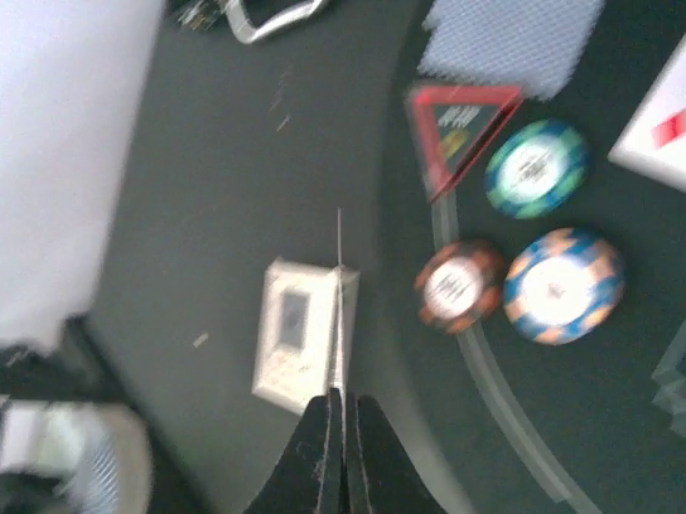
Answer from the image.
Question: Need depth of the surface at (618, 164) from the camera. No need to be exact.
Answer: Roughly 21 cm.

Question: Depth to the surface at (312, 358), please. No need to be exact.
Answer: It's 31 cm away.

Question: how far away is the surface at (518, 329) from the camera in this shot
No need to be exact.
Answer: The camera is 24 cm from the surface at (518, 329).

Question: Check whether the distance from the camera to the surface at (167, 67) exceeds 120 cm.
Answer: nope

